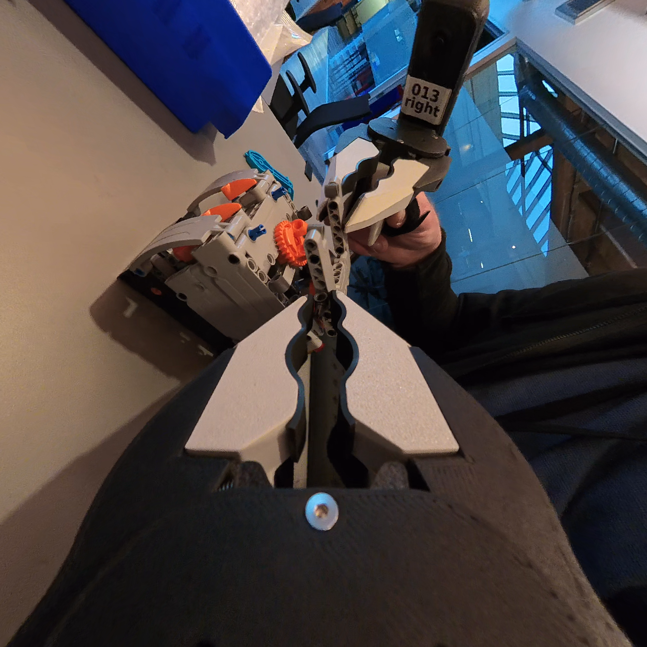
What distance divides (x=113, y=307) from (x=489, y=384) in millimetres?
403

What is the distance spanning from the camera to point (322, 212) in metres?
0.17

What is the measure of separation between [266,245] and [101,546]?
0.13 metres

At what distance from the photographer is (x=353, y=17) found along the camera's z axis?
4776 mm

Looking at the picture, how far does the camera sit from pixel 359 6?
14.892 feet

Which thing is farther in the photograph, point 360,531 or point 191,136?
point 191,136

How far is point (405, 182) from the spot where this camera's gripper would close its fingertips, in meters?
0.12

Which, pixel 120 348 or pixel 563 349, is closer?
pixel 120 348

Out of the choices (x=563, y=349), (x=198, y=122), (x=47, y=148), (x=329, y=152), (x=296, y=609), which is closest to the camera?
(x=296, y=609)

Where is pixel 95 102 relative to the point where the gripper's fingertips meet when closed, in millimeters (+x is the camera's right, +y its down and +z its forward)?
(-162, -141, 40)

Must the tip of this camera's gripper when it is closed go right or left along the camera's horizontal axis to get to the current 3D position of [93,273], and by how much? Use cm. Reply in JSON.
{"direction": "left", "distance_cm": 13.7}

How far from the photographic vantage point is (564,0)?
2.72 meters

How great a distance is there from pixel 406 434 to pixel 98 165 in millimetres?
245

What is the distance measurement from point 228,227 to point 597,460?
0.39 meters

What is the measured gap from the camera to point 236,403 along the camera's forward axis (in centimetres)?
7.4

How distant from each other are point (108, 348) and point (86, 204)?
0.09 meters

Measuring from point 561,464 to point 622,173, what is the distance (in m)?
3.51

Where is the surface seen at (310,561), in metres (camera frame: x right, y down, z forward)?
(-0.002, 0.038, 0.043)

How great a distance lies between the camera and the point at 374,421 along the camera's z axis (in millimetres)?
70

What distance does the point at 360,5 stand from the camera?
4539 millimetres

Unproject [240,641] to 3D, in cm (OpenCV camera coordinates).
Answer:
(-1.1, 4.3, 3.6)

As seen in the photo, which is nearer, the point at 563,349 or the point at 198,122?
the point at 198,122

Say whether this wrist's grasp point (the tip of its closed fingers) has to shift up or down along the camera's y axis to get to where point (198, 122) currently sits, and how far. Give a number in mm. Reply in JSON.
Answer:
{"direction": "up", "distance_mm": 174}

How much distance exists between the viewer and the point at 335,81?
15.751 ft

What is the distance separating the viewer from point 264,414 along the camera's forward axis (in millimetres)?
71

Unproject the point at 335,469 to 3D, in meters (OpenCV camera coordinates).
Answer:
(0.013, 0.154, 0.287)

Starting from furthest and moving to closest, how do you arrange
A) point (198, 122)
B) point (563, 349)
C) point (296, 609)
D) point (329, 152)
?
point (329, 152)
point (563, 349)
point (198, 122)
point (296, 609)
